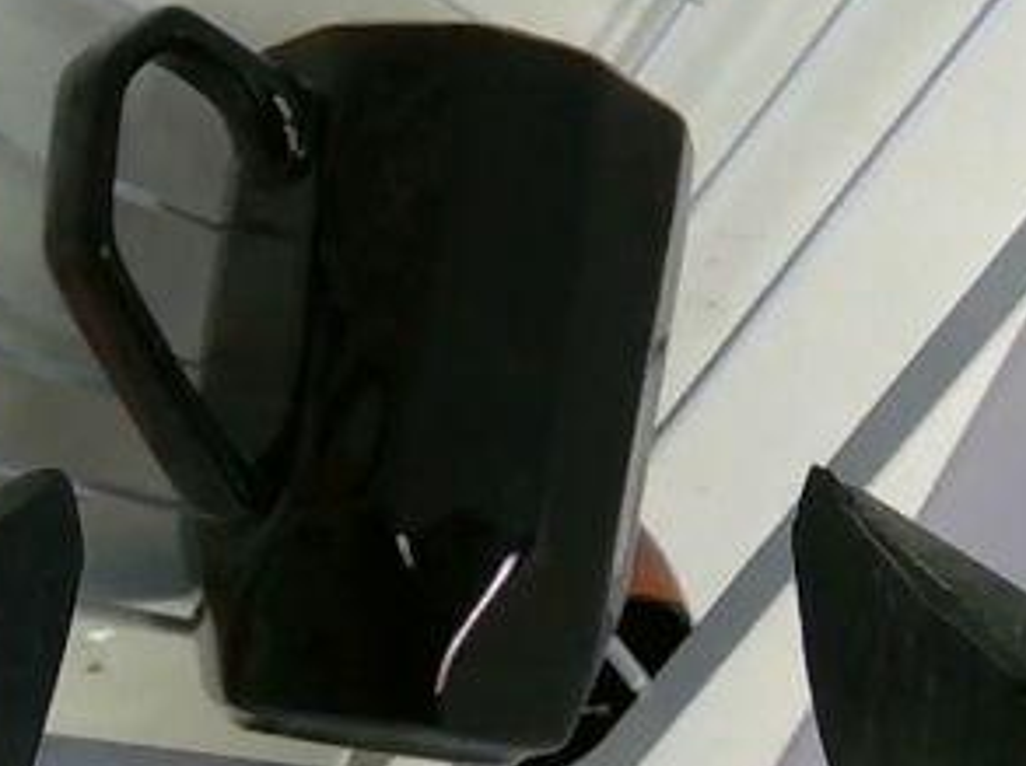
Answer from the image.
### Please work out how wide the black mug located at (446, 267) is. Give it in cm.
9.0 cm.

